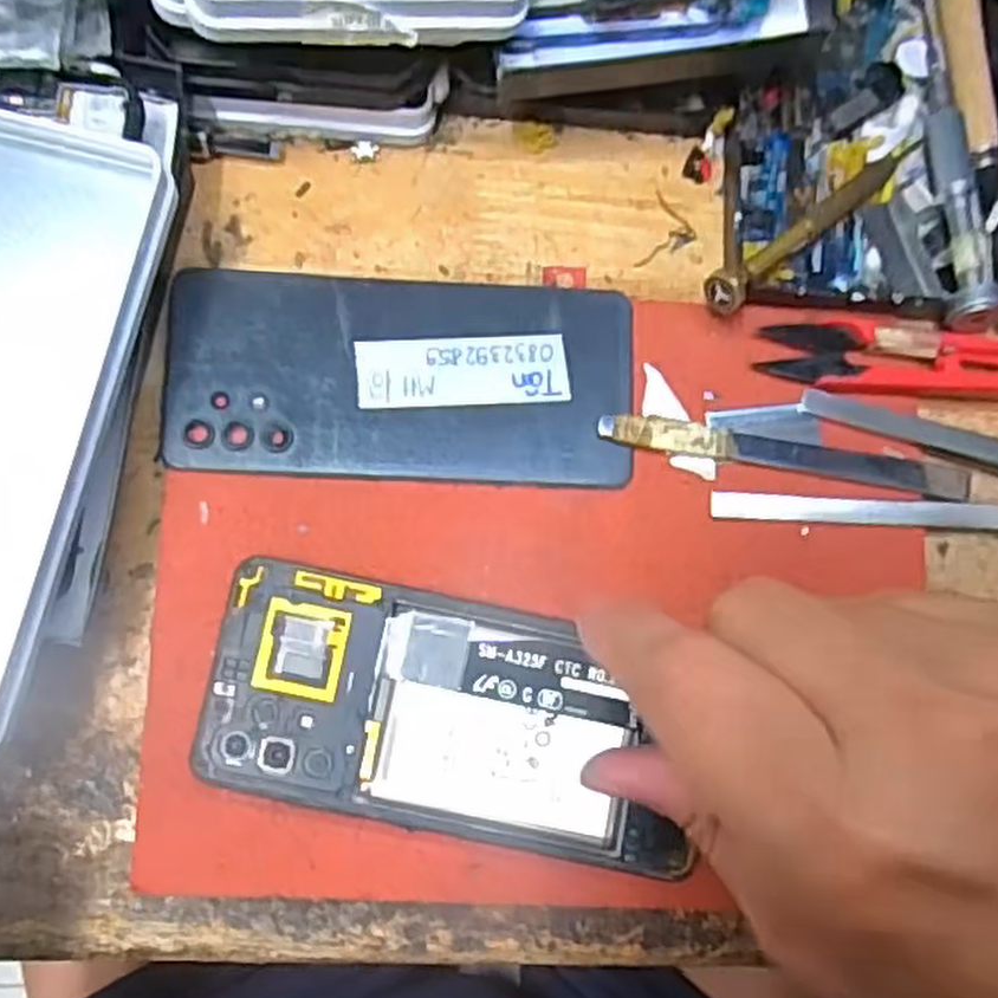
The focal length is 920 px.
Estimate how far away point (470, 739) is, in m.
0.284
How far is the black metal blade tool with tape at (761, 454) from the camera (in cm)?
30.9
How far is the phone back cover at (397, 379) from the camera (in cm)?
30.8
